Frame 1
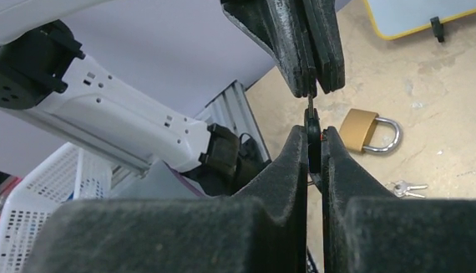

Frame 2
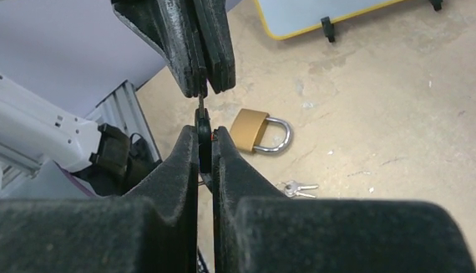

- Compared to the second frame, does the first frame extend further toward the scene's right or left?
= left
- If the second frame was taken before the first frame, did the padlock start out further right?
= no
